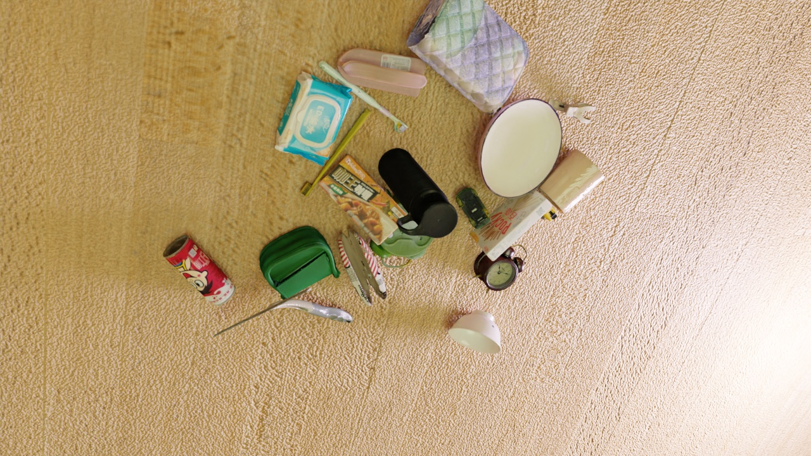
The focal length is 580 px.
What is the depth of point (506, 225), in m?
1.13
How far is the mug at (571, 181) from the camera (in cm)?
116.4
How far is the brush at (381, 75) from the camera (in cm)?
94.9
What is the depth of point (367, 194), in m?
1.02
